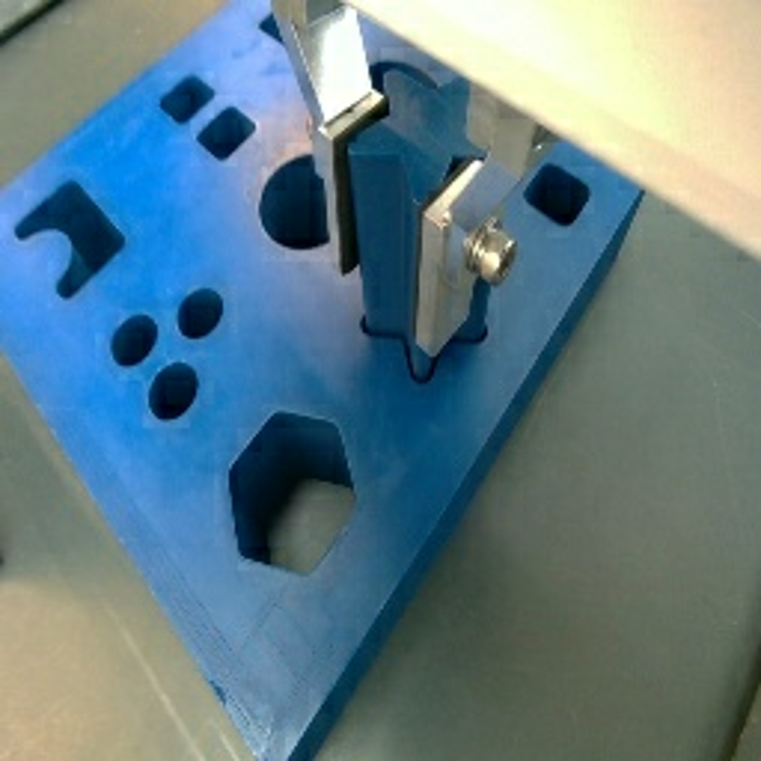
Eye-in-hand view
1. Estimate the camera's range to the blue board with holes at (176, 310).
18.5 cm or so.
